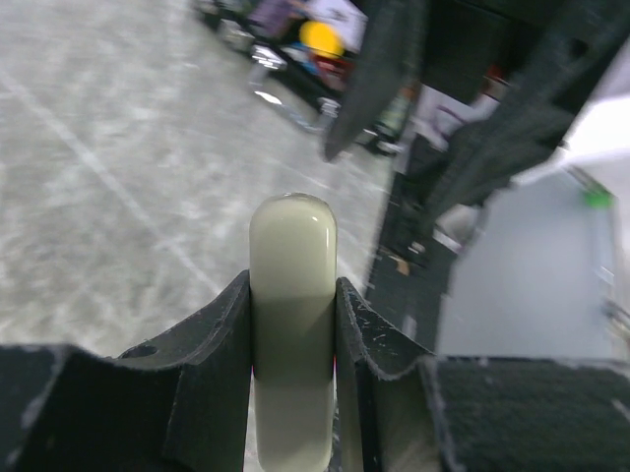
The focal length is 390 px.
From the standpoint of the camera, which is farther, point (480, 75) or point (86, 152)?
point (86, 152)

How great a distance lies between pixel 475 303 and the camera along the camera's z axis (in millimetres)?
529

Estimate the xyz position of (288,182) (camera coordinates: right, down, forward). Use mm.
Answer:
(-28, -64, 441)

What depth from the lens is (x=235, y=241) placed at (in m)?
0.39

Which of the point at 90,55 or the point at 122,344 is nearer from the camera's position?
the point at 122,344

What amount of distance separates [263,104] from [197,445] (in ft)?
1.42

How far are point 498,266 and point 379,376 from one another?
1.918 ft

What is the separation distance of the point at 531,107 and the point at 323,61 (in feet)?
1.29

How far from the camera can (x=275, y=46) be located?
0.44 meters

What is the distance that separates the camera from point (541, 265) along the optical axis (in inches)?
24.98

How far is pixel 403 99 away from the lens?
549 mm

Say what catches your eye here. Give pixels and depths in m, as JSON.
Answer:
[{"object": "stapler", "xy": [291, 285], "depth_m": 0.123}]

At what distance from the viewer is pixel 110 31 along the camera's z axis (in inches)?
15.27

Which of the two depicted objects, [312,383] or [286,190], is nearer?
[312,383]

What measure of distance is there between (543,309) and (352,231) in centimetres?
36.4

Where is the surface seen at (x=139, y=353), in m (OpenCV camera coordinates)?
(-0.034, 0.022, 0.075)

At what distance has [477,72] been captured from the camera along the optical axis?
7.48 inches

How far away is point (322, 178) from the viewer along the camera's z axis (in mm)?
466
